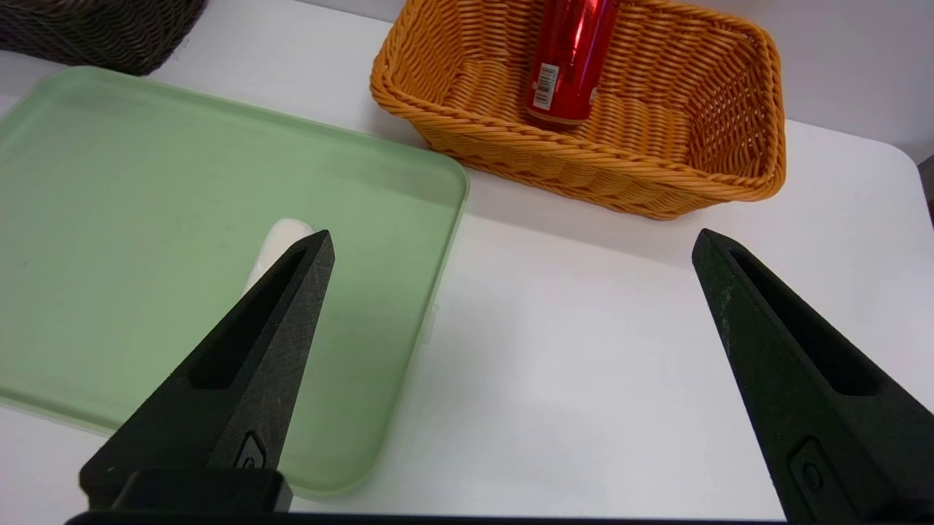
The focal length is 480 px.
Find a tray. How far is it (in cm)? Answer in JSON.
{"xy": [147, 219], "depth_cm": 36.1}
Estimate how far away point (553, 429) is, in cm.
31.2
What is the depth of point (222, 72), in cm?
44.4
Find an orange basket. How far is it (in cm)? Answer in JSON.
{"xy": [584, 161], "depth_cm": 31.6}
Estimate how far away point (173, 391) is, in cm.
7.0
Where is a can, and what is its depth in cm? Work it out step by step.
Pixel: (573, 58)
Edges: (536, 49), (603, 66)
Span in the image = √((603 - 536)² + (66 - 49)²) = 69 px
True span ≈ 5.5 cm
Depth = focal length · true span / span in the image = 480 · 5.5 / 69 = 38.3 cm
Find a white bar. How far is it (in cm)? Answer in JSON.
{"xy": [281, 231], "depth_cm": 29.9}
